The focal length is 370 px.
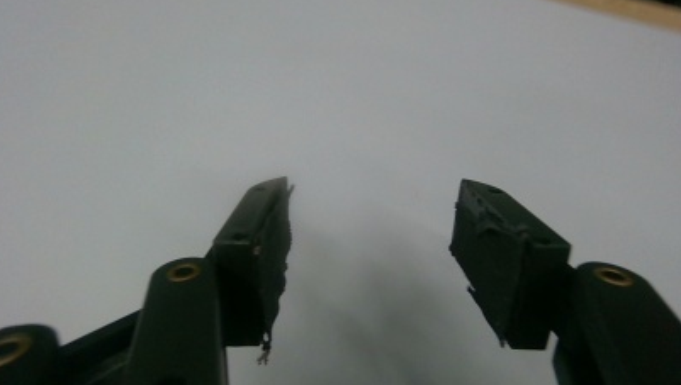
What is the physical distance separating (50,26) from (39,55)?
0.034m

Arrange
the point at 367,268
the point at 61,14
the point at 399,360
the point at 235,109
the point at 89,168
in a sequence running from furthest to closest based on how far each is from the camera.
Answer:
1. the point at 61,14
2. the point at 235,109
3. the point at 89,168
4. the point at 367,268
5. the point at 399,360

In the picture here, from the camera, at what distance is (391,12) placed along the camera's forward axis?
0.285m

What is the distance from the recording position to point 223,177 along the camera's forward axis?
0.587 feet

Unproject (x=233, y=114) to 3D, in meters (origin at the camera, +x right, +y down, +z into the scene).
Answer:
(-0.060, -0.044, 0.206)

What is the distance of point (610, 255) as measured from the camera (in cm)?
16.6

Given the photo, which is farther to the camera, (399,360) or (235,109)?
(235,109)

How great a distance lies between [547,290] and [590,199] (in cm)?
14.0

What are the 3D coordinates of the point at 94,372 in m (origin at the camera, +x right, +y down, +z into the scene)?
(-0.041, 0.030, 0.060)

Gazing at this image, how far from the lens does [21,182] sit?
0.170 m

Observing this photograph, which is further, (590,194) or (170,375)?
(590,194)

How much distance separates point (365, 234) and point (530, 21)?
24.4cm

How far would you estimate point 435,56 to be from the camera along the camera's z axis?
25.2 cm

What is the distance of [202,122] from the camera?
200 mm

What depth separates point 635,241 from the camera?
6.73 inches

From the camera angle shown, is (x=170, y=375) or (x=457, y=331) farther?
(x=457, y=331)

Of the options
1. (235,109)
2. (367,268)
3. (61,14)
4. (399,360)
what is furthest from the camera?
(61,14)

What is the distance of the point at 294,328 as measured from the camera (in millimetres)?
139

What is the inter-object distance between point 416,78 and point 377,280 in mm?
142

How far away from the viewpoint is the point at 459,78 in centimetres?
23.9

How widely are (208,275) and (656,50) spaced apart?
1.169ft

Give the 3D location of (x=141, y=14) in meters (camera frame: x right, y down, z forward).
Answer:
(-0.144, -0.129, 0.264)

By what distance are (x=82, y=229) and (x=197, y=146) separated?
0.210ft
